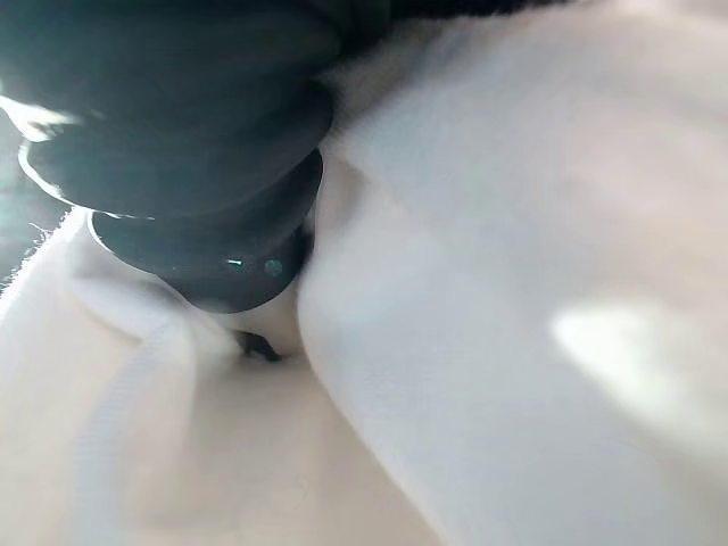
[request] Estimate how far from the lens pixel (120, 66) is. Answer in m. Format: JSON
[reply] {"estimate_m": 0.040}
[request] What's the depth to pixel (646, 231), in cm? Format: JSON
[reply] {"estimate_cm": 4.9}
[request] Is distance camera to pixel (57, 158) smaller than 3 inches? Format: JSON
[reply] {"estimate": true}
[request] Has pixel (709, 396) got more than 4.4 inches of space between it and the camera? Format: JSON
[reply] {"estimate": false}
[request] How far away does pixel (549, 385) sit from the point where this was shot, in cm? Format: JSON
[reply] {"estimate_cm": 5.5}
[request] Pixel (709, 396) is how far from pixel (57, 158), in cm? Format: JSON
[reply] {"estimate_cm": 9.3}
